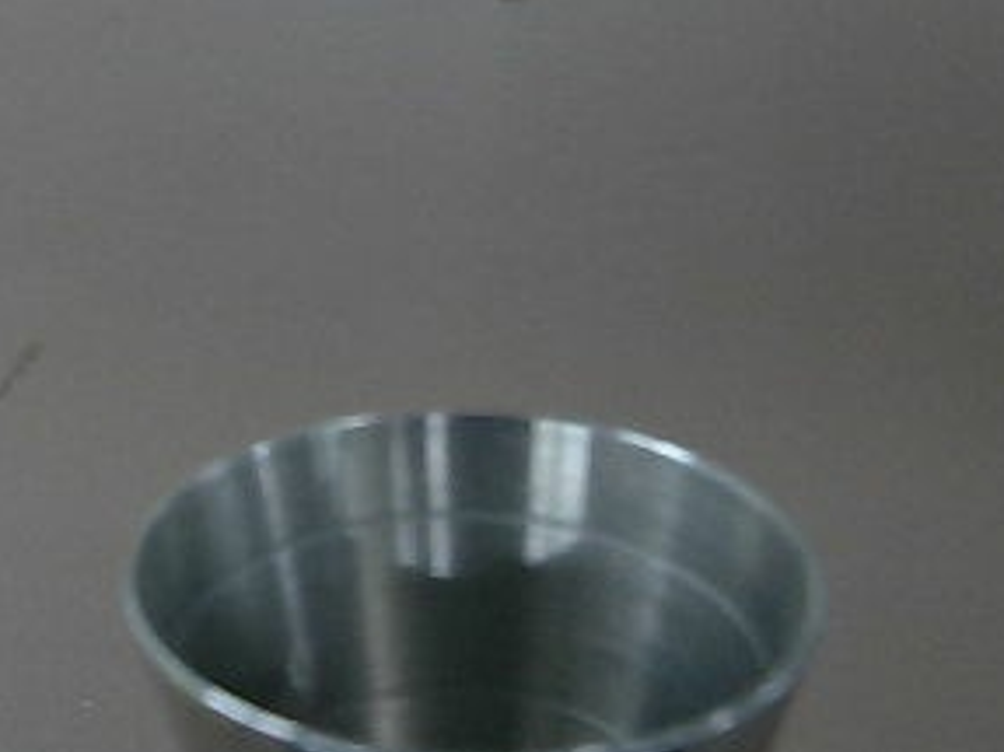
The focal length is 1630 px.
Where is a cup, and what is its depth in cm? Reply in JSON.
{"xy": [477, 655], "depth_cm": 13.8}
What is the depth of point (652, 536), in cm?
13.1
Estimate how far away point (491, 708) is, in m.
0.139
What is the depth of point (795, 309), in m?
0.394
